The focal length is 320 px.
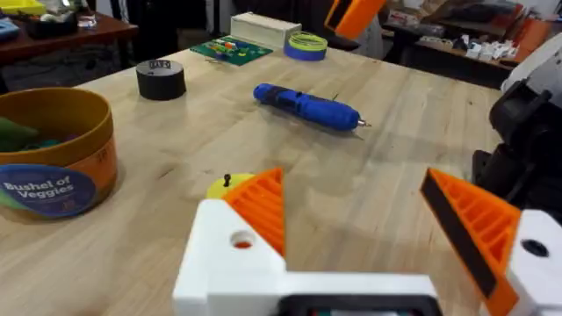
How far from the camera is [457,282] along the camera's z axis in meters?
0.340

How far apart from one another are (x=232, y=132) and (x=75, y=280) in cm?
30.5

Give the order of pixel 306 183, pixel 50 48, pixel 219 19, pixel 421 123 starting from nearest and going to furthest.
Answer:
1. pixel 306 183
2. pixel 421 123
3. pixel 50 48
4. pixel 219 19

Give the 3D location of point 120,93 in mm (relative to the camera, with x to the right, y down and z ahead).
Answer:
(-299, -129, 607)

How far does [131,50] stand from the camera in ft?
9.028

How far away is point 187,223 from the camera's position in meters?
0.366

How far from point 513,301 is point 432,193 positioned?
6.4 cm

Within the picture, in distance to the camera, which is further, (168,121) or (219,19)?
(219,19)

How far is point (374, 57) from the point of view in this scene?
65.10 inches

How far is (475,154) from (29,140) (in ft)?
2.100

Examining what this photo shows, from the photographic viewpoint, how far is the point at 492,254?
17.2cm

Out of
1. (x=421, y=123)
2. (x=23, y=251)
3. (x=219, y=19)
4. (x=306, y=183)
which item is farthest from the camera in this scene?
(x=219, y=19)

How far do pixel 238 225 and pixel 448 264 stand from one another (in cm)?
31.5

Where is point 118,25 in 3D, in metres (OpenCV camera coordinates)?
(-0.643, -0.546, 1.289)

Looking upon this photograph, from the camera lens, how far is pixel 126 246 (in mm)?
333

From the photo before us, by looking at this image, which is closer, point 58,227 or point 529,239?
point 529,239

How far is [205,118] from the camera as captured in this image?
0.564 meters

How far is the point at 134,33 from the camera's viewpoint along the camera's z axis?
4.252 feet

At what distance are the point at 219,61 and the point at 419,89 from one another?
1.637 ft

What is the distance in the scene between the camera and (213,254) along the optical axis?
0.401 feet

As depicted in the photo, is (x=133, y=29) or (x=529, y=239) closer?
(x=529, y=239)

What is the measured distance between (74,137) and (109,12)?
2.752 meters

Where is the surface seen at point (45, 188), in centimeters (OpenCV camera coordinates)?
(-22.8, 2.6, 31.3)
